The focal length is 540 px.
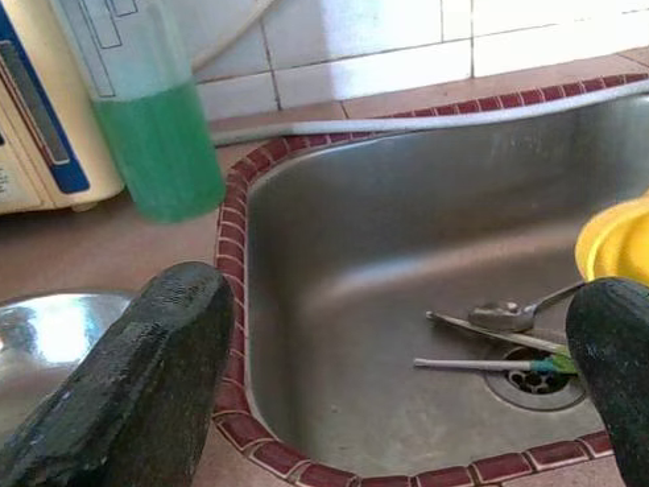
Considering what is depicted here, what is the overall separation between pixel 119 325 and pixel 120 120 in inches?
10.49

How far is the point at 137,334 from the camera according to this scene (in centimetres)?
7.6

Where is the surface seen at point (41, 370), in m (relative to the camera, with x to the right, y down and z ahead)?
(-0.128, 0.058, 0.248)

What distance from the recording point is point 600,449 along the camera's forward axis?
16.9 cm

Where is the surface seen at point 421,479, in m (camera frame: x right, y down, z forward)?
(0.033, 0.079, 0.173)

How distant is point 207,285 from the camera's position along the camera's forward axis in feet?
0.300

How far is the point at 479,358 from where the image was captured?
0.416 metres

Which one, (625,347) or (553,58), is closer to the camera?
(625,347)

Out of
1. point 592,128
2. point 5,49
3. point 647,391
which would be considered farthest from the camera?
point 592,128

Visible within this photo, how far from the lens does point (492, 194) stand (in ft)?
1.555

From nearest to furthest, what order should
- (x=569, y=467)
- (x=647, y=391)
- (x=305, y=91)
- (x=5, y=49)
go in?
(x=647, y=391), (x=569, y=467), (x=5, y=49), (x=305, y=91)

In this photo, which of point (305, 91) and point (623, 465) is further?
point (305, 91)

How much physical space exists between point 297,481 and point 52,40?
26.3cm

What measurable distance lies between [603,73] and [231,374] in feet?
1.425

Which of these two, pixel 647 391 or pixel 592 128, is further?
pixel 592 128

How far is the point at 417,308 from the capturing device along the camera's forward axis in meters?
0.470

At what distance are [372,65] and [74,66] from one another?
10.79 inches

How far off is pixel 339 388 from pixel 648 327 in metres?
0.347

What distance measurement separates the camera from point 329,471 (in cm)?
18.3

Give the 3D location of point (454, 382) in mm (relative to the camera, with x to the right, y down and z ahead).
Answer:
(102, 108, 403)

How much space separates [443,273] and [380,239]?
0.069 meters

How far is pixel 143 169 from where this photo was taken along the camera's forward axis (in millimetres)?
332

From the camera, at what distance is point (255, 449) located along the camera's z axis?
194 millimetres
